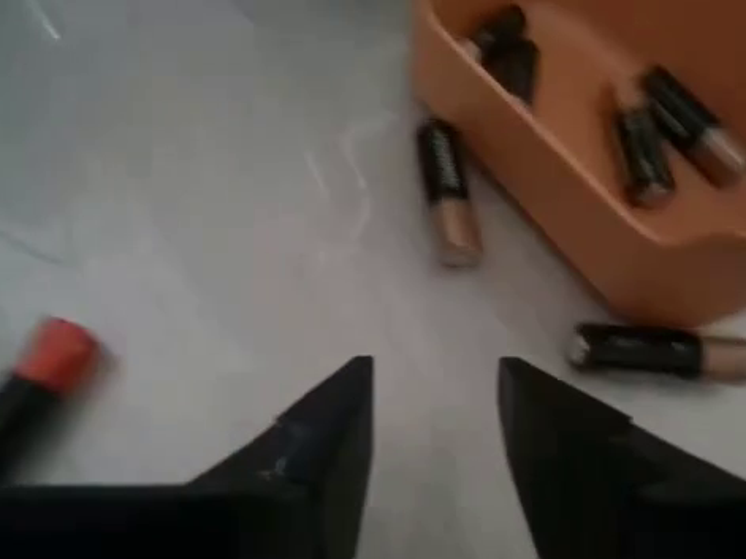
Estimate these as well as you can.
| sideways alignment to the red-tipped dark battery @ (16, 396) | left: 0.09m |
